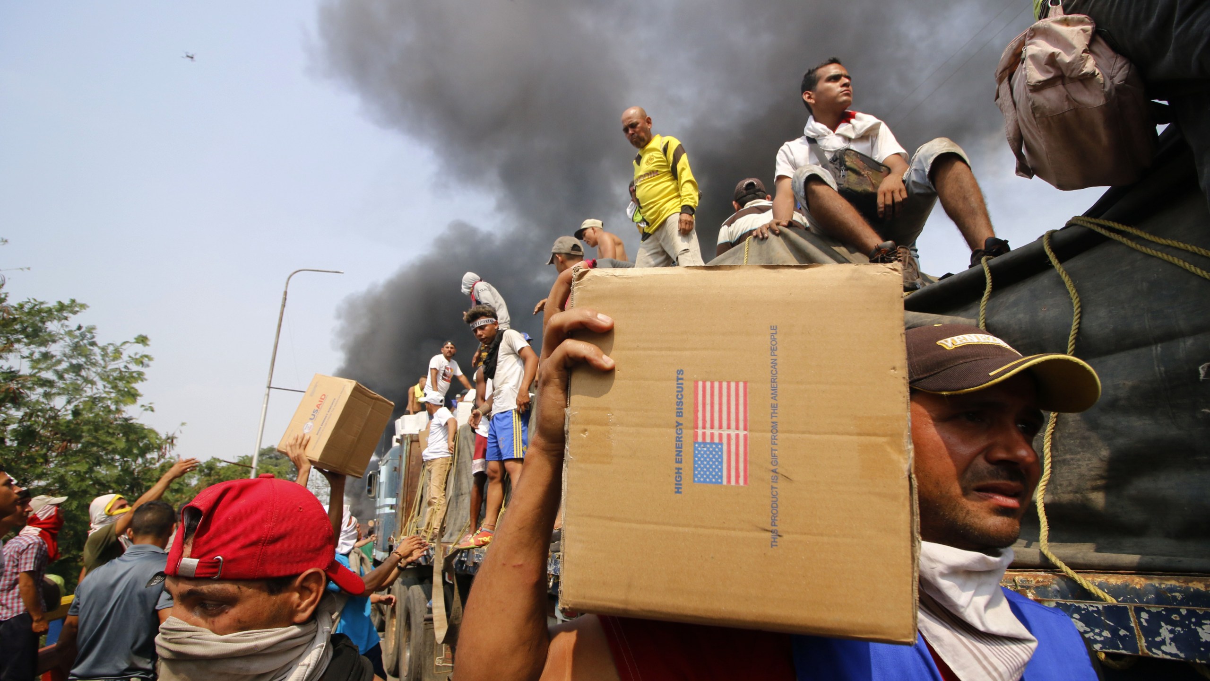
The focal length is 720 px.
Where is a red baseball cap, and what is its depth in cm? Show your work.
Position in the image: (255, 533)
Edge pixels: (180, 528), (335, 541)
Apparent size = √((335 − 180)² + (541 − 528)²) = 156 px
True size ≈ 22.0 cm
Distance = focal length × true size / apparent size = 720 × 22.0 / 156 = 101.5 cm
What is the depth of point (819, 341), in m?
0.62
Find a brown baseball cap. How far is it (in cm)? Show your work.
Position in the image: (994, 365)
Edge pixels: (909, 350), (1100, 389)
Apparent size = √((1100 − 909)² + (389 − 350)²) = 195 px
True size ≈ 21.8 cm
Distance = focal length × true size / apparent size = 720 × 21.8 / 195 = 80.5 cm
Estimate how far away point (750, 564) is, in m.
0.60
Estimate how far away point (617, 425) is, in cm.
64.0
